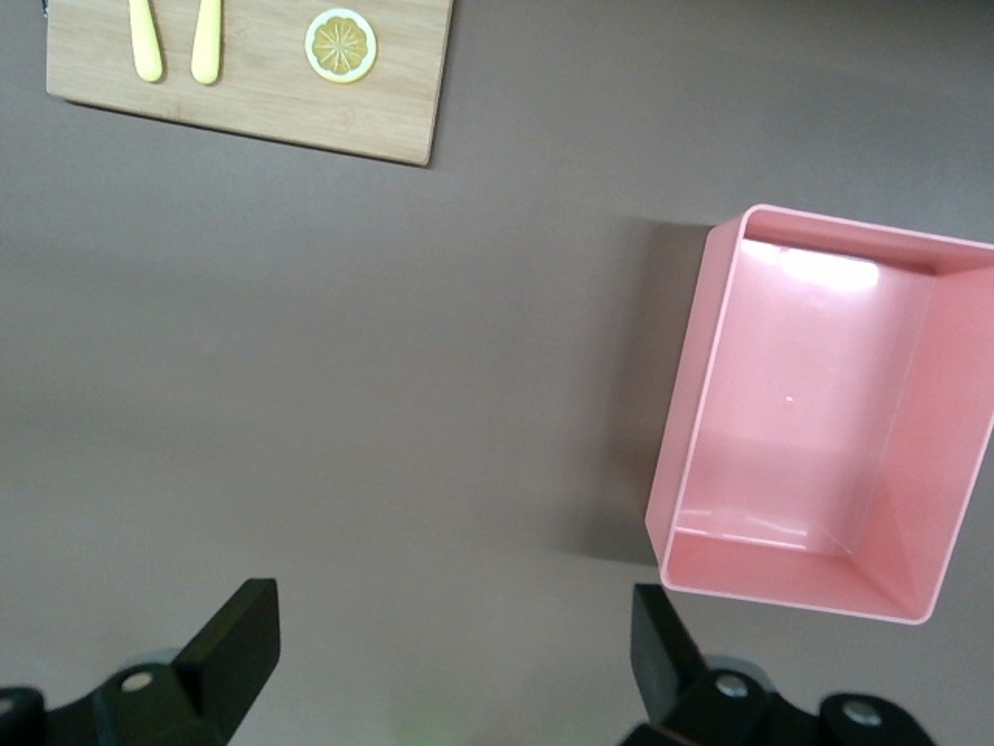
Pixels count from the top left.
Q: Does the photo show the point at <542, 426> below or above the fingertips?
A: above
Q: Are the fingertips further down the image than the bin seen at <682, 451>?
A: yes
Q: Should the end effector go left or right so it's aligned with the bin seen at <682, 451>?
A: right
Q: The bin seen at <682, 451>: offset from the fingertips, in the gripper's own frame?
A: right 169 mm / down 46 mm / forward 345 mm
